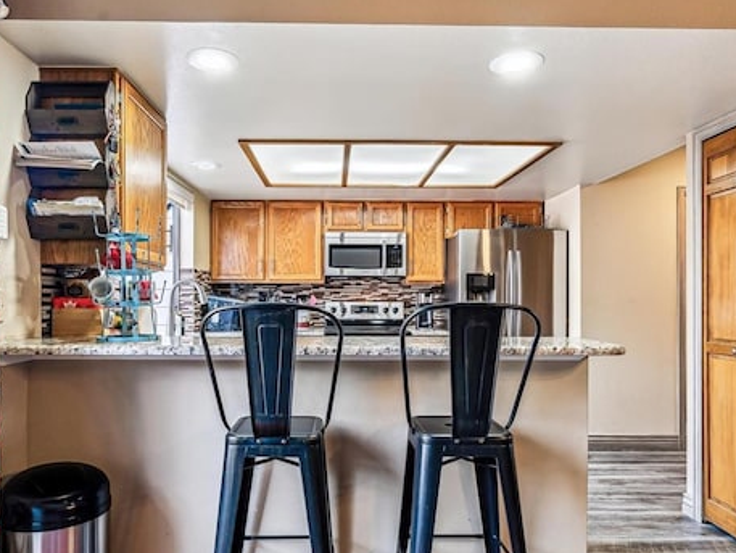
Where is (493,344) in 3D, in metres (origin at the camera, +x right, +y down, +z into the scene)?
(0.37, 0.20, 1.58)

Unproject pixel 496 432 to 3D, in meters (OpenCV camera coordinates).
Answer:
(0.41, 0.49, 1.69)

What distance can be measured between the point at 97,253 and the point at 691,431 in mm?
2981

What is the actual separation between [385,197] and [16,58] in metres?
2.96

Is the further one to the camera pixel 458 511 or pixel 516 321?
pixel 516 321

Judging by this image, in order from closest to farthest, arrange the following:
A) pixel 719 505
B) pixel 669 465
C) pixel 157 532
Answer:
pixel 157 532, pixel 719 505, pixel 669 465

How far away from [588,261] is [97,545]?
370 centimetres

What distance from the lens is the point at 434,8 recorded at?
1873 mm

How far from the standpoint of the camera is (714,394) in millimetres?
2721

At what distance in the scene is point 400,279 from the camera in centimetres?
485

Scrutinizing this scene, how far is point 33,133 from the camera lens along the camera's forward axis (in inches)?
81.0

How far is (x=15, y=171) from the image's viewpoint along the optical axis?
1967mm

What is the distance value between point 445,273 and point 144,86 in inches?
117

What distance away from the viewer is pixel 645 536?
2624mm

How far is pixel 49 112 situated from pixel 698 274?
10.1 ft

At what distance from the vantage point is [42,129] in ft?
6.74

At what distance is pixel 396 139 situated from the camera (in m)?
2.96

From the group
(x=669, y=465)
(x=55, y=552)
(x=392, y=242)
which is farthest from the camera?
(x=392, y=242)

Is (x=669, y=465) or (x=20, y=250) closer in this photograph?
(x=20, y=250)

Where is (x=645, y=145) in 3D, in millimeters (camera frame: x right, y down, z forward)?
(1595, -747, 3167)

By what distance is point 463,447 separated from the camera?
1622 millimetres

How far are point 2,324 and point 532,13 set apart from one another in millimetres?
2067

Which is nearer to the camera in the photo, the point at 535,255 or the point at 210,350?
the point at 210,350
